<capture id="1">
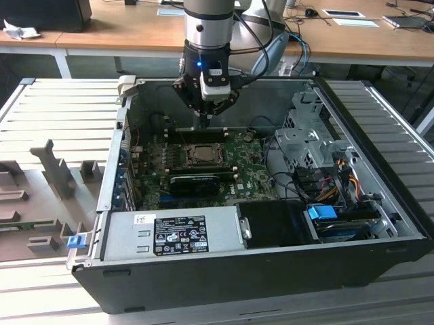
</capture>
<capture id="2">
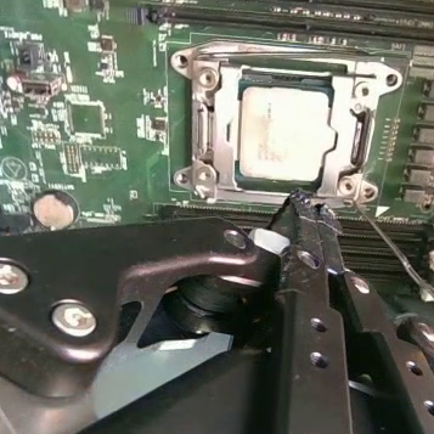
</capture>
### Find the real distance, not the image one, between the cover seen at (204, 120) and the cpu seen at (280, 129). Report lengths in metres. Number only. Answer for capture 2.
0.03

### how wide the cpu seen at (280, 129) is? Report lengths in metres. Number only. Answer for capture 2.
0.04

